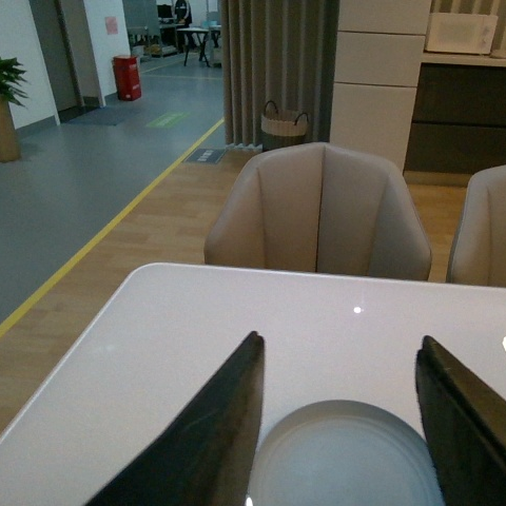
1. how much sideways and how much vertical for the gripper to target the plate at 344,459
Answer in centimetres.
3.7 centimeters right, 33.9 centimeters down
2. Please estimate how far the plate at 344,459 lies ahead of the gripper tips along its pointing axis. Answer in centimetres.
~20.3 centimeters
